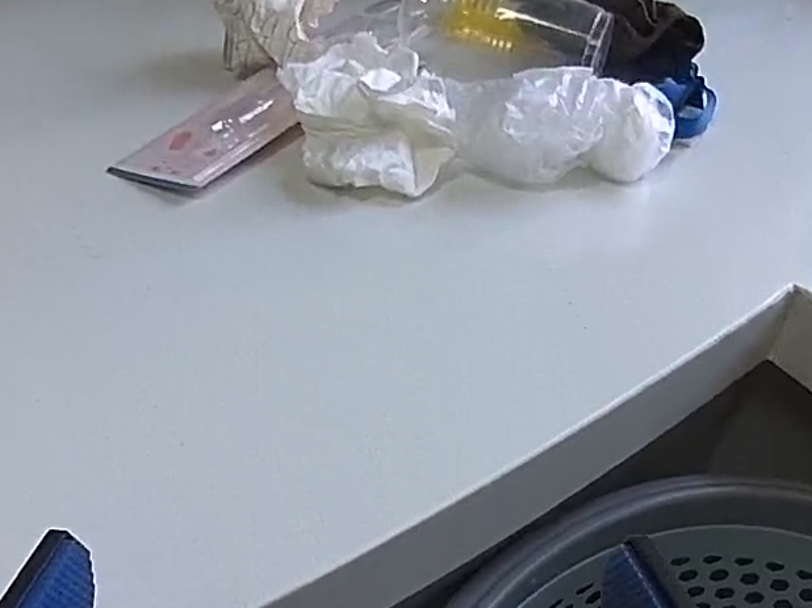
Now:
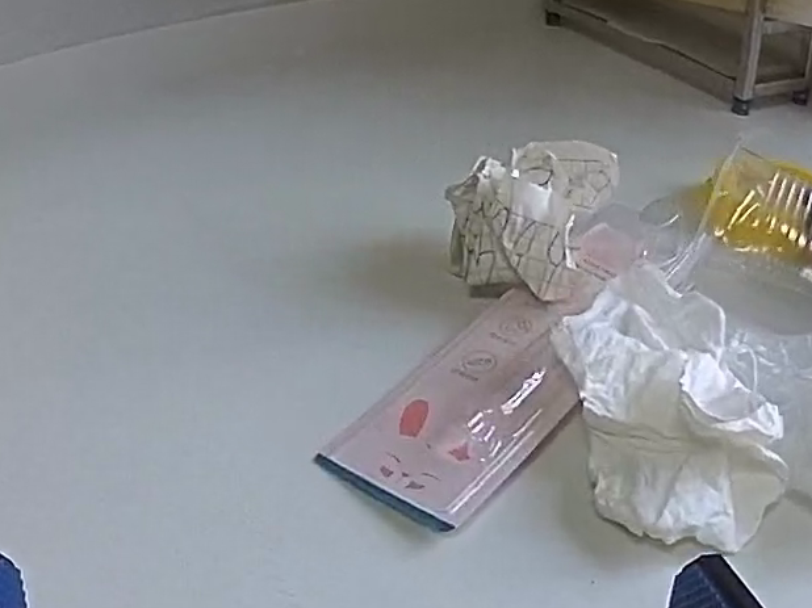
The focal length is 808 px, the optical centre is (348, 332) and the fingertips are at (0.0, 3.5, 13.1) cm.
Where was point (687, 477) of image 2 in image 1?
[372, 145]
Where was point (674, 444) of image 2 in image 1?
[365, 129]
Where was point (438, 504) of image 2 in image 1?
[187, 177]
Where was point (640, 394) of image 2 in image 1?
[341, 102]
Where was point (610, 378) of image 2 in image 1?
[318, 94]
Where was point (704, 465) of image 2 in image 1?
[387, 139]
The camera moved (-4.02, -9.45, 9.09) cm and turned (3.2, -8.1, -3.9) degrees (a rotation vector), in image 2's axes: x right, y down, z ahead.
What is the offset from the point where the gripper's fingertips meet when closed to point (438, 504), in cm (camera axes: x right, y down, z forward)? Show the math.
In image 1: (187, 177)
Lens distortion: small
Corrected for the turn = (187, 177) rotated by (-3.2, 8.1, 3.9) degrees = (313, 219)
Parallax in y = 219 − 504 = -285 px
Pixels from centre = 219 − 332 = -113 px
Depth = (focal length × move down − pixels from centre × move ahead) ÷ parallax = (808 × (-9.45) − (-113) × 9.09) ÷ (-285) = (-7635.6 − (-1027.17)) ÷ (-285) = -6608.43 ÷ (-285) = 23.2 cm
Right of the camera = (x − centre x) × depth ÷ focal length = (438 − 348) × 23.2 ÷ 808 = 2.6 cm
Down from the camera = (y − centre y) × depth ÷ focal length = (504 − 332) × 23.2 ÷ 808 = 4.9 cm
Offset = (right, down, depth) − fingertips = (2.6, 4.9, 23.2) − (0.0, 3.5, 13.1) = (2.6, 1.4, 10.1) cm
Between the fingers? no
